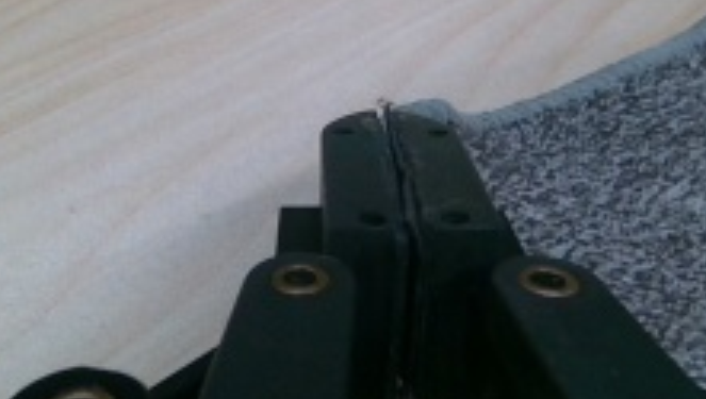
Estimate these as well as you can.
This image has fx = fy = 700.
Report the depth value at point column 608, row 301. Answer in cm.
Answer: 7.2 cm
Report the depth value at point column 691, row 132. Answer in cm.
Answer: 17.0 cm
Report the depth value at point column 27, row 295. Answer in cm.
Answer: 14.2 cm
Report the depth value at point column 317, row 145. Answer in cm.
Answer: 16.2 cm
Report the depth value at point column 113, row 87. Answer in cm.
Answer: 16.3 cm
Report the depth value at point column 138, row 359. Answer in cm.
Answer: 13.9 cm
